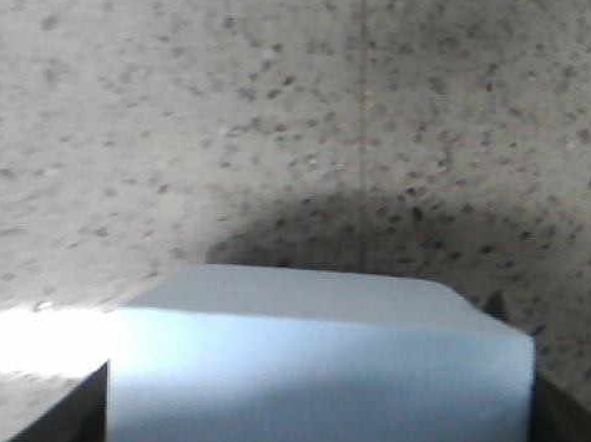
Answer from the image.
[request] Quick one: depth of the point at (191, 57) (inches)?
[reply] 5.9
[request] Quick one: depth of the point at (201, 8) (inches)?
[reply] 5.8
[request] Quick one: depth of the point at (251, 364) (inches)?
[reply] 3.5
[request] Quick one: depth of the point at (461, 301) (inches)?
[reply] 4.7
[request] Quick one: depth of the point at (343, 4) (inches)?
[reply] 5.8
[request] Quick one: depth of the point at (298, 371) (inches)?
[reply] 3.5
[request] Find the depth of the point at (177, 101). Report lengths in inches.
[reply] 5.9
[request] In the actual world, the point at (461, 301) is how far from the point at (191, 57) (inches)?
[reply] 3.3
